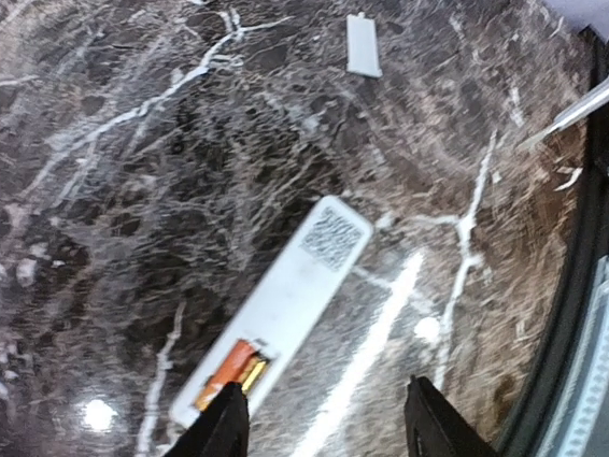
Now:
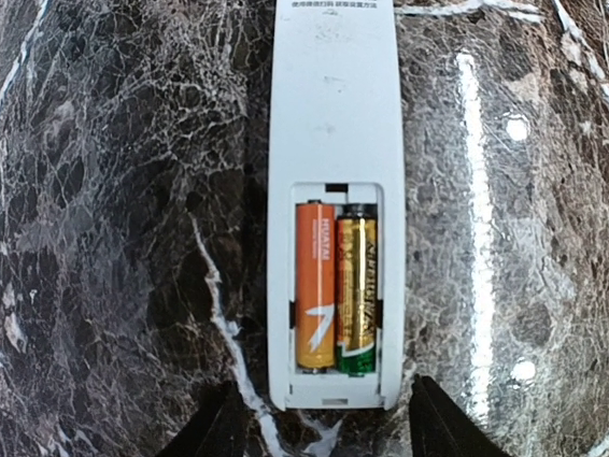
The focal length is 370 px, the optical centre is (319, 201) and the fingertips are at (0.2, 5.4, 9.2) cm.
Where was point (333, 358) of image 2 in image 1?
[206, 409]
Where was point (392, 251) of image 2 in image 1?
[266, 382]
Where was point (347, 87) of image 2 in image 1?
[296, 302]
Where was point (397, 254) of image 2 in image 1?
[267, 385]
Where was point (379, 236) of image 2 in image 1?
[266, 373]
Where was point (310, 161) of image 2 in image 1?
[257, 325]
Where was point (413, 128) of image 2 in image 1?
[314, 332]
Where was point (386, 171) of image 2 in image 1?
[287, 348]
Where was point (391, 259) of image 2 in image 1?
[263, 385]
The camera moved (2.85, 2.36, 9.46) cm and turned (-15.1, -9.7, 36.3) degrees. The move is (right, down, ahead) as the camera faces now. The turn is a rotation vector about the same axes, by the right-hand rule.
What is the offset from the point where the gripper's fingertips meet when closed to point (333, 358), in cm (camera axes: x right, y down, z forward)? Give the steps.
Same point in image 1: (206, 409)
Lens distortion: too large to triangulate
Depth ≈ 9.0 cm
Right of the camera ≈ 0.4 cm
Down from the camera ≈ 4.1 cm
Offset = (right, down, depth) - fingertips = (0.4, 4.1, 9.0) - (0.2, 5.4, 9.2) = (0.2, -1.3, -0.2) cm
Is that point where the fingertips would close? maybe
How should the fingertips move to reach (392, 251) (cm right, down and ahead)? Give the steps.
Same point in image 1: (266, 382)
Lens distortion: too large to triangulate
Depth ≈ 9.1 cm
Right of the camera = (x - centre x) × depth / focal length = (392 - 319) × 9.1 / 370 = 1.8 cm
Down from the camera = (y - centre y) × depth / focal length = (251 - 201) × 9.1 / 370 = 1.2 cm
Offset = (right, down, depth) - fingertips = (1.8, 1.2, 9.1) - (0.2, 5.4, 9.2) = (1.6, -4.2, -0.1) cm
Is that point where the fingertips would close? no
